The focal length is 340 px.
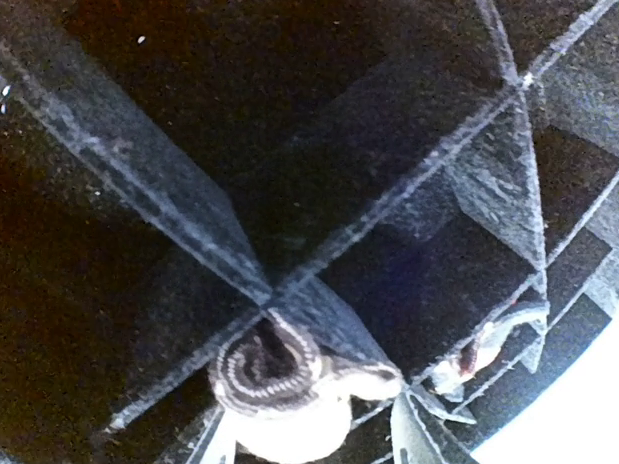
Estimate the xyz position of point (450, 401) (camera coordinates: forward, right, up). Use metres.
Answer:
(0.185, 0.089, -0.106)

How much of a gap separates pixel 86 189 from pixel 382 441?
0.223 metres

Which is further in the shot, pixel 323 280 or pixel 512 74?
pixel 323 280

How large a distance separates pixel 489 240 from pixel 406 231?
0.040 m

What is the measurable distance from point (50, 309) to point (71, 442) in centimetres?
5.1

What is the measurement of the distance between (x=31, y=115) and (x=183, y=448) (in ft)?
0.332

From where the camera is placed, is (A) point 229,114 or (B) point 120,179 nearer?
(B) point 120,179

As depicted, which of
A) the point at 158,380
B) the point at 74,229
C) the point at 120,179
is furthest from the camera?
the point at 74,229

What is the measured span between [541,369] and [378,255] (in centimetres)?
20.6

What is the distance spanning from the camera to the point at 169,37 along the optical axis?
8.1 centimetres

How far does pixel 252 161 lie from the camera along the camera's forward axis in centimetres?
11.1

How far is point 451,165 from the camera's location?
5.28 inches

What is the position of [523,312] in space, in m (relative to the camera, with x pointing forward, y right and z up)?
(0.136, 0.100, -0.037)

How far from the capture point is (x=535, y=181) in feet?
0.290

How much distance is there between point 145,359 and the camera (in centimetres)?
8.6

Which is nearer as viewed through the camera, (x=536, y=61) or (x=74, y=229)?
(x=536, y=61)

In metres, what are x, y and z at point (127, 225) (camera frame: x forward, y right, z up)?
(0.106, -0.062, 0.002)

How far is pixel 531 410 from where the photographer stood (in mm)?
219

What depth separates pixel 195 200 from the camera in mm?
71

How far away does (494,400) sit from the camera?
0.235 m

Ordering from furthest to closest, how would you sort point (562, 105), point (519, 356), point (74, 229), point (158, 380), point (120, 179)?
point (519, 356)
point (562, 105)
point (74, 229)
point (158, 380)
point (120, 179)

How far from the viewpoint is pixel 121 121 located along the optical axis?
0.199 feet

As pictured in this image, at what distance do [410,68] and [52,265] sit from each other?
14.1 cm
